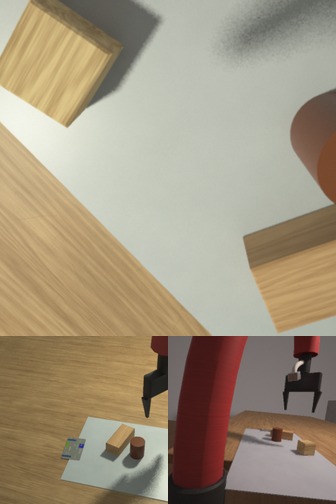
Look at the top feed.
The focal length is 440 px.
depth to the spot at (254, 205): 23.9 cm.
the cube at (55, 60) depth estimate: 17.9 cm.
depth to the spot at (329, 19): 20.5 cm.
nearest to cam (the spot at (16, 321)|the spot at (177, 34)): The spot at (177, 34).
